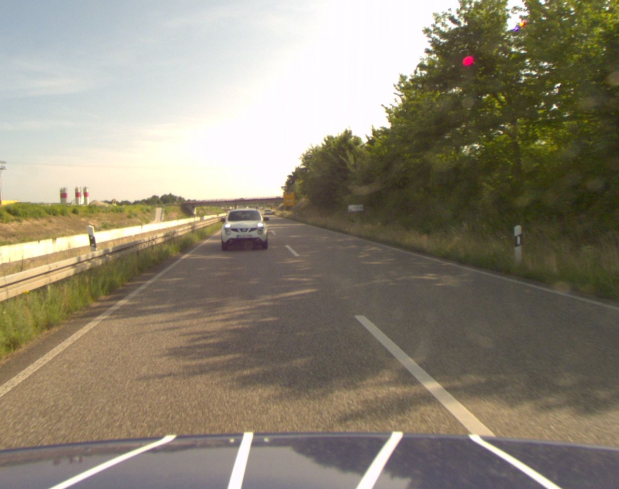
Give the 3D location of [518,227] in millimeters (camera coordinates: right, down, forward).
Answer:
(6911, -644, 16161)

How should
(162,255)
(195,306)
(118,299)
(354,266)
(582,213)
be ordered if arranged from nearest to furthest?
(195,306) → (118,299) → (354,266) → (162,255) → (582,213)

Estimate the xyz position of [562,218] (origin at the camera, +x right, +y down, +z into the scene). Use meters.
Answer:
(7.83, -0.89, 15.27)

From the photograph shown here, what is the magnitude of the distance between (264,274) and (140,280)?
10.0ft

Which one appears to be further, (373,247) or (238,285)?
(373,247)

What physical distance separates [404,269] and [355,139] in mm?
41482

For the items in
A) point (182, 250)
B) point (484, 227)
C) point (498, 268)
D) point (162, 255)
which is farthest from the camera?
point (484, 227)

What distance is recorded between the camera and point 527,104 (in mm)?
16201

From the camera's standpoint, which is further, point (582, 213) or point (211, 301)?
point (582, 213)

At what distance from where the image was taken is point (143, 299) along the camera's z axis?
26.9 ft

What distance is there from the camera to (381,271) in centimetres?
1181

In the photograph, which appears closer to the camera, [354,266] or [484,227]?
[354,266]

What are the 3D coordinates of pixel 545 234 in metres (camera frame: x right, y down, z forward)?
(6.82, -0.34, 14.19)

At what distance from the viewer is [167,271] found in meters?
11.8

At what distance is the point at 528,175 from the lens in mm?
17790

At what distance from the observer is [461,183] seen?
2240cm

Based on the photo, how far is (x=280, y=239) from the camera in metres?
22.9

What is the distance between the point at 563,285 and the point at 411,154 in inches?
674

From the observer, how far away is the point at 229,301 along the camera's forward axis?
8012 millimetres

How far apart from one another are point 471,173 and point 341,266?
1181 cm

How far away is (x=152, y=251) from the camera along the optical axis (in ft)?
44.9

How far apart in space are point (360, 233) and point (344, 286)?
46.1 ft

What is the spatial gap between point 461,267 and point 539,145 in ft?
31.1
